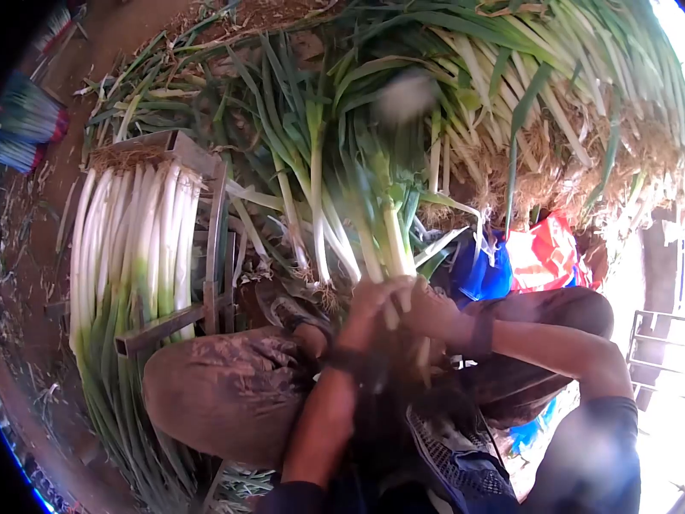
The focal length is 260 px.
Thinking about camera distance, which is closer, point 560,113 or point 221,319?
point 560,113

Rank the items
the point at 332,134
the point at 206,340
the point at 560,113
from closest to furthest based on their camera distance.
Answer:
1. the point at 206,340
2. the point at 560,113
3. the point at 332,134

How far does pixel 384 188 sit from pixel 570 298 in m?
0.427

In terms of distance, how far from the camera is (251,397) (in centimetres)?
27.0

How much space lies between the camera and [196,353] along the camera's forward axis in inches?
10.03

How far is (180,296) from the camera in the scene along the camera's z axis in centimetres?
43.9

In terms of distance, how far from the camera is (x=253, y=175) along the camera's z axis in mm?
696

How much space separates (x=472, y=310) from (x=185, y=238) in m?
0.617

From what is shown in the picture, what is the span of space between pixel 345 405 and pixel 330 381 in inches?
1.64

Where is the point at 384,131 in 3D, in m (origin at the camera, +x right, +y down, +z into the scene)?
(0.102, -0.325, 0.621)

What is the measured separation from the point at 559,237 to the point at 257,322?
1002 mm

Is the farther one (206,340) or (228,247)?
(228,247)

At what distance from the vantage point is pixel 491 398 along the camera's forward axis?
321mm

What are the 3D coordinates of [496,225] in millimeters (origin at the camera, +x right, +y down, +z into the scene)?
(472, -101, 710)

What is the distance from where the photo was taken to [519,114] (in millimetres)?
409

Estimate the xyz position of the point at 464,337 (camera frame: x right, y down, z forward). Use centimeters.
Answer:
(17.1, 11.5, 33.3)

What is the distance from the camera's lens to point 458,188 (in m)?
0.692

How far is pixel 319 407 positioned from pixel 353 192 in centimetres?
42.8

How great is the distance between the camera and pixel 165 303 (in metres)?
0.396

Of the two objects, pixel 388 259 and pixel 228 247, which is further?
pixel 228 247

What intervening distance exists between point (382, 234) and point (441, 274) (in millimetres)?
277

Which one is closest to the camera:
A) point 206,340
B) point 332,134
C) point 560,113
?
point 206,340

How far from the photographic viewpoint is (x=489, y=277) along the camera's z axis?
0.620 meters
